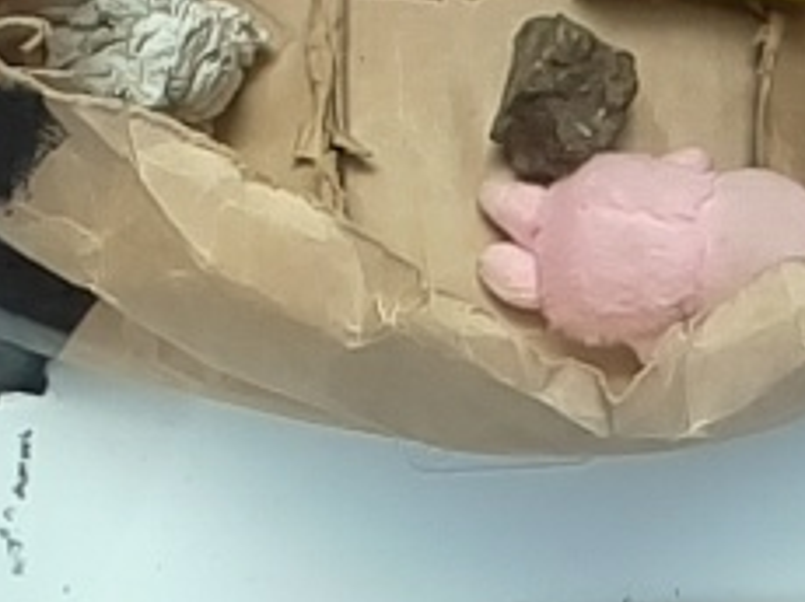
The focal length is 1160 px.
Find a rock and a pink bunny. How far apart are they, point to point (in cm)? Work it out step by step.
Rock: at (575, 85), depth ≈ 26.2 cm
Pink bunny: at (635, 243), depth ≈ 25.0 cm
Offset in the image plane ≈ 3.9 cm
Depth offset = 26.2 - 25.0 = 1.2 cm
Straight-line distance = √(offset in the image plane² + depth offset²) = √(3.9² + 1.2²) = 4.1 cm
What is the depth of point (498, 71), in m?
0.29
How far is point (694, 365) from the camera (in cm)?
16.1
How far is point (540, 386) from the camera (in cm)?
15.7
